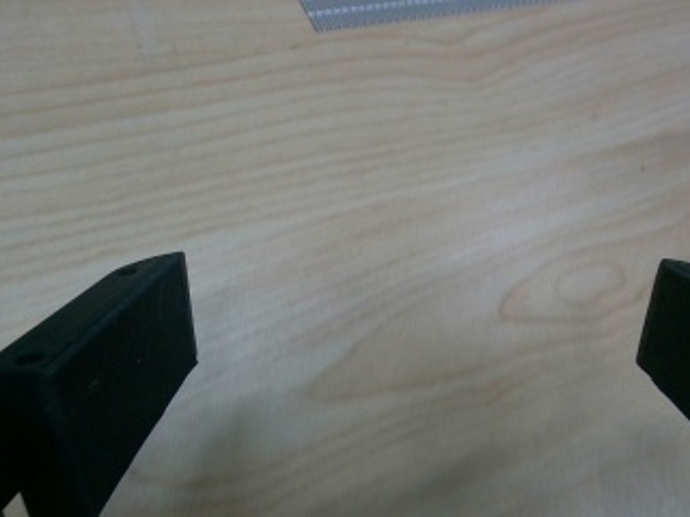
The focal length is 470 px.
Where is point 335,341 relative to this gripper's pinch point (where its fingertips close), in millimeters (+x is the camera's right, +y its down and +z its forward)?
(-19, 15, 13)

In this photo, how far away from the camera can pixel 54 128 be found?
6.36 inches

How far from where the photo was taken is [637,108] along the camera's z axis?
0.183 meters

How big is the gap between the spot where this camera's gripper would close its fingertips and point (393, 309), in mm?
20

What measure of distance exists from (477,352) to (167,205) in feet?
0.334

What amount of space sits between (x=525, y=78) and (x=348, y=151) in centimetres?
8.7

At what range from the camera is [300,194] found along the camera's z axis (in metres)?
0.151

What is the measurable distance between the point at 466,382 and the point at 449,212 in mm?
56

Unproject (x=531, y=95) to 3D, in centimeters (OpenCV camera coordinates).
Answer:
(7.5, -6.5, 18.3)

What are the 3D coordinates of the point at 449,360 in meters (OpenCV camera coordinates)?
(0.028, 0.027, 0.124)

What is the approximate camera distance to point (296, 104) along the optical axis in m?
0.173

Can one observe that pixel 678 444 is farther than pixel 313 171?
No

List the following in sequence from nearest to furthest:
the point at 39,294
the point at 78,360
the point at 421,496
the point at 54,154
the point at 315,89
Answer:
the point at 78,360 < the point at 421,496 < the point at 39,294 < the point at 54,154 < the point at 315,89

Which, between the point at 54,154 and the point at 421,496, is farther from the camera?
the point at 54,154

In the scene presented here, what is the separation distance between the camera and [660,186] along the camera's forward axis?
161mm

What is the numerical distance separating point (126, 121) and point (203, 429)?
0.361ft

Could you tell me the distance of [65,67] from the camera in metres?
0.177

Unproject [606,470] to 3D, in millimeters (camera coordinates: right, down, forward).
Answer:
(64, 52, 111)

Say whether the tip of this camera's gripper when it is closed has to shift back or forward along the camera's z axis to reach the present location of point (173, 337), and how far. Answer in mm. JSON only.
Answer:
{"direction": "back", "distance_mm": 28}

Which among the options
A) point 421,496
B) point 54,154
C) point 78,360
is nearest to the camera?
point 78,360

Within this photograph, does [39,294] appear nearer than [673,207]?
Yes

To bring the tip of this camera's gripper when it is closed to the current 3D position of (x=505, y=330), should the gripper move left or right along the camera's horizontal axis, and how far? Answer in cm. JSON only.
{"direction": "right", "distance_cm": 2.9}

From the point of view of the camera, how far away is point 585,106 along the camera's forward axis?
182mm

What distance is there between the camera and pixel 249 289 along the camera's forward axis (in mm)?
133

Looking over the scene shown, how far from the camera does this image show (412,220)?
148mm

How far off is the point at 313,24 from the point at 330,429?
6.51 inches

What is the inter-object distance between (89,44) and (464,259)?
0.538ft
